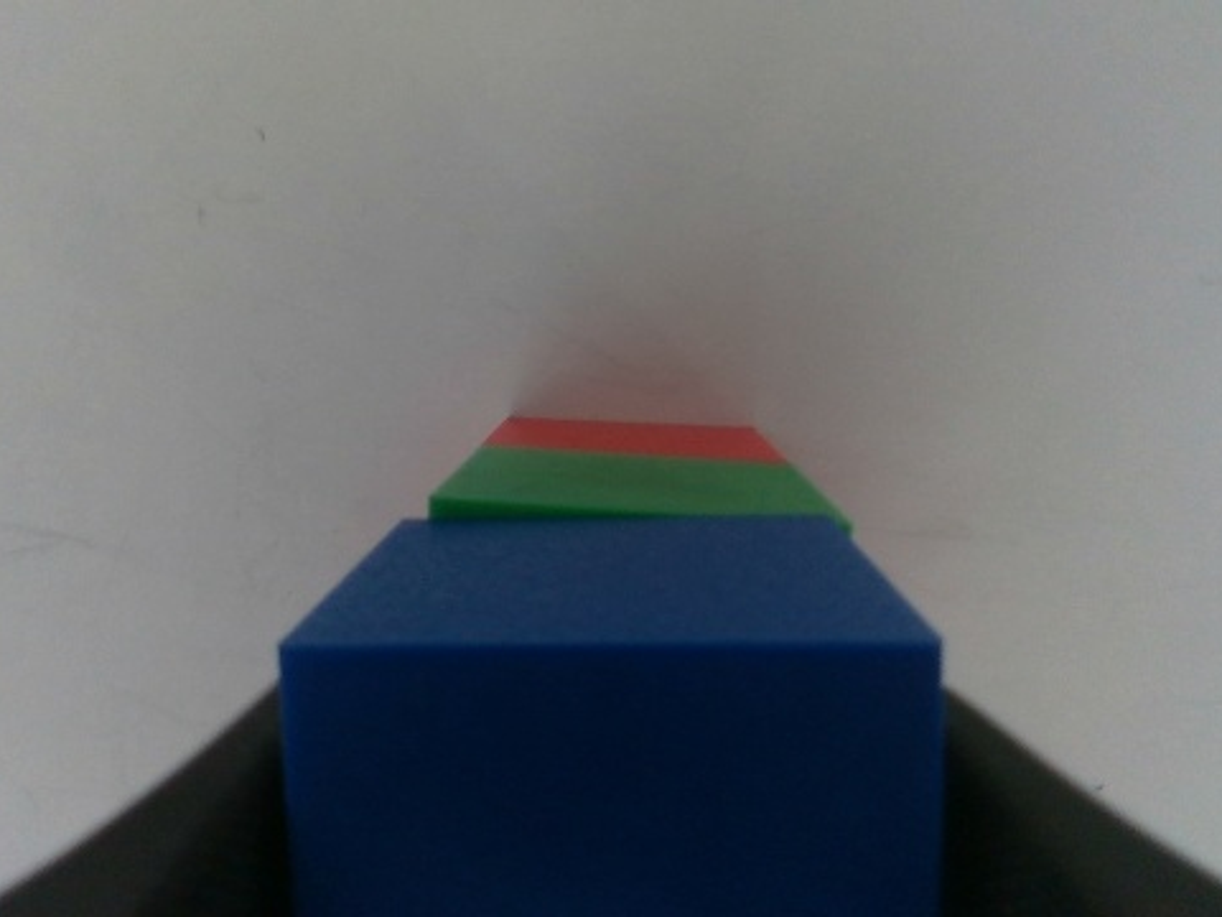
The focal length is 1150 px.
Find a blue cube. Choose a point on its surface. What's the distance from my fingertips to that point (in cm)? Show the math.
Where the fingertips would meet: at (606, 763), depth: about 11.9 cm
Blue cube: at (604, 739), depth: about 10.0 cm
Ahead = object depth - fingertip depth = 10.0 - 11.9 = -1.9 cm
Right of the fingertips: about -0.1 cm
Down from the fingertips: about -0.7 cm
Total distance = sqrt(ahead^2 + right^2 + down^2) = sqrt((-1.9)^2 + (-0.1)^2 + (-0.7)^2) = 2.0 cm
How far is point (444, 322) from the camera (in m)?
0.232
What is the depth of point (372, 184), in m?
0.228
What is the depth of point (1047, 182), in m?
0.224
